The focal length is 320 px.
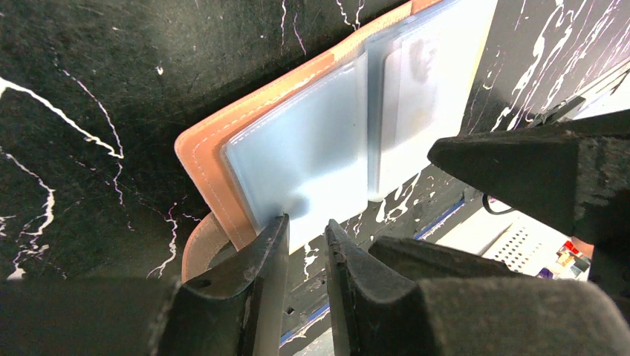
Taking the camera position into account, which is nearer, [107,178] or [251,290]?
[251,290]

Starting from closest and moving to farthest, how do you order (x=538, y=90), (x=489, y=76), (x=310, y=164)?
(x=310, y=164), (x=489, y=76), (x=538, y=90)

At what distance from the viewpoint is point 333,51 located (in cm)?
10.8

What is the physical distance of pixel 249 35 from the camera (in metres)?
0.091

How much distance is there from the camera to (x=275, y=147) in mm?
114

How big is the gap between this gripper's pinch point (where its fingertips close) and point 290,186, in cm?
2.3

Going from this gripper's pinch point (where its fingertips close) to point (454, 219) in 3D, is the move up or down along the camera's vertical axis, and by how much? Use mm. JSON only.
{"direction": "down", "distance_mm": 28}

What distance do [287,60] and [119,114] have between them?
0.171 feet

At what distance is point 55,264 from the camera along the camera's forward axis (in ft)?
0.310

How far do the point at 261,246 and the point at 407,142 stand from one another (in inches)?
3.81

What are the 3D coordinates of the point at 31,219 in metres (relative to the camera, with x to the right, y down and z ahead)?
(-0.073, 0.010, 0.083)

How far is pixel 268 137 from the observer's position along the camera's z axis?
0.108 m

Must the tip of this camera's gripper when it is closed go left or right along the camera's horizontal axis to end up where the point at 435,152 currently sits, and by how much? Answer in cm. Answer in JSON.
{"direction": "right", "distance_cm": 6.0}

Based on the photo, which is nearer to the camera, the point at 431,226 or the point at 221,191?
the point at 221,191

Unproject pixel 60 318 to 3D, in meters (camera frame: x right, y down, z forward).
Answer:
(-0.024, 0.013, 0.031)

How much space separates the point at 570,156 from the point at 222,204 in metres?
0.125

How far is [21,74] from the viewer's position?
65 millimetres

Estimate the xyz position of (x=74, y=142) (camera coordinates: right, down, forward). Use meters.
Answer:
(-0.058, -0.010, 0.079)

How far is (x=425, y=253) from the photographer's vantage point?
4.00 inches

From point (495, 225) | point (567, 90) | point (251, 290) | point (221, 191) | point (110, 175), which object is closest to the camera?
point (251, 290)

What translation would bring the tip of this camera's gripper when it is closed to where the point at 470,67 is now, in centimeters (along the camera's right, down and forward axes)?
(8.3, -7.5, 0.9)

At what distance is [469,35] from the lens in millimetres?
141

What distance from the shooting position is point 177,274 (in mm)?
132

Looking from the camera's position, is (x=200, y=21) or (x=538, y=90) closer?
(x=200, y=21)

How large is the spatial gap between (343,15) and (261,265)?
85mm

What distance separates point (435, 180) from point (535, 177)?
13.8cm
